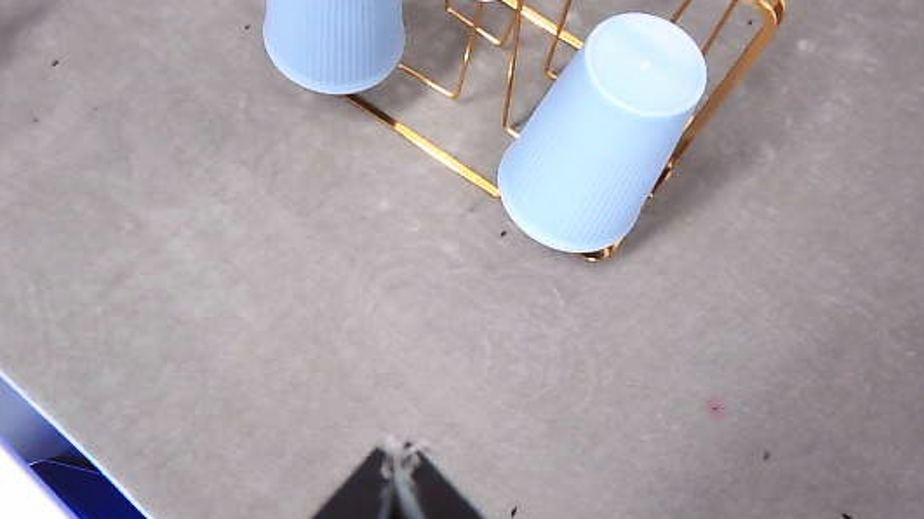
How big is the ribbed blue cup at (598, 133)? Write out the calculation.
Real size ≈ 12.7 cm
Edge pixels: (541, 242), (660, 18)
Apparent size = √((660 − 541)² + (242 − 18)²) = 254 px
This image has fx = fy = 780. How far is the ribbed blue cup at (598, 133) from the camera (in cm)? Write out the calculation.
Distance from the camera = focal length × real size ÷ apparent size = 780 × 12.7 ÷ 254 = 39.0 cm
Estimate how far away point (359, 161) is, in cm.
48.8
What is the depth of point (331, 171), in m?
0.484
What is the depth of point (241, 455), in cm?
42.6
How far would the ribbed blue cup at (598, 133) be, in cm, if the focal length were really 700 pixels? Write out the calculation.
Distance from the camera = focal length × real size ÷ apparent size = 700 × 12.7 ÷ 254 = 35.0 cm
